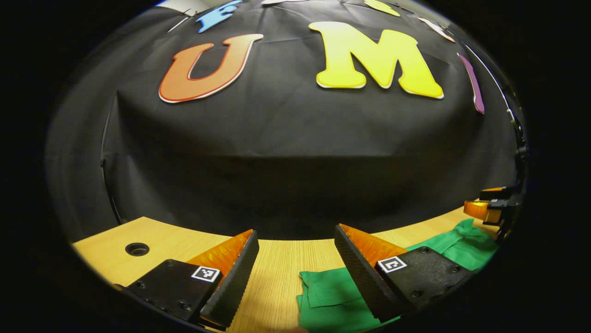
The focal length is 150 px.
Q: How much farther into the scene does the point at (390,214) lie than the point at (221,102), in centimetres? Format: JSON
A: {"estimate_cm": 4.3}
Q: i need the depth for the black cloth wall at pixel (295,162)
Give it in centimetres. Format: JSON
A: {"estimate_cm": 28.7}
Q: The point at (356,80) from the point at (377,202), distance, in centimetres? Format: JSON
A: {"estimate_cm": 32.5}
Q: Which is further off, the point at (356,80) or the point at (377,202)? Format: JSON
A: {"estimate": "point at (377,202)"}
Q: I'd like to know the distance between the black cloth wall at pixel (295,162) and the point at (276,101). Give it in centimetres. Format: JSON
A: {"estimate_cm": 14.8}
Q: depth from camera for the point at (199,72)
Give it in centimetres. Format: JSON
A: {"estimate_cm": 24.6}
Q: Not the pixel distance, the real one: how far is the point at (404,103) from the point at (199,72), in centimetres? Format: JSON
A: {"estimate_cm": 53.4}
